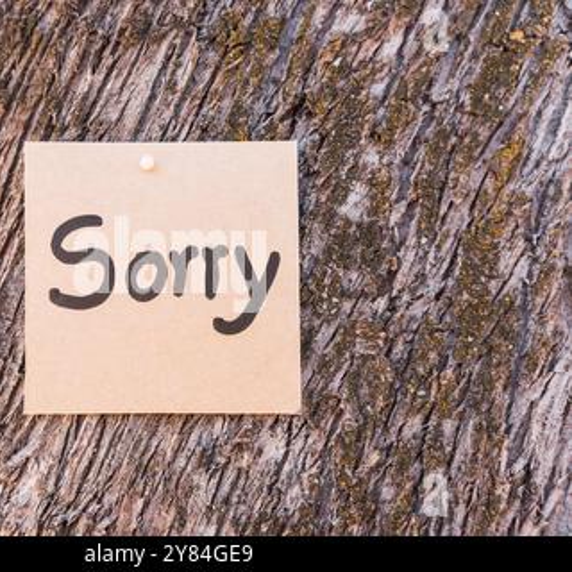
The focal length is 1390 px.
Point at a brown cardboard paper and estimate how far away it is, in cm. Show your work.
Position in the image: (179, 313)
Edge pixels: (25, 274), (297, 281)
Apparent span = sqrt((297 - 25)**2 + (281 - 274)**2) = 272 px
Physical span ~ 10.0 cm
Distance from the camera = focal length * physical span / apparent span = 1390 * 10.0 / 272 = 51.1 cm
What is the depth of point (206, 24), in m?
0.516
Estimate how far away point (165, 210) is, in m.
0.512
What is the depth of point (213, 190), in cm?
51.2
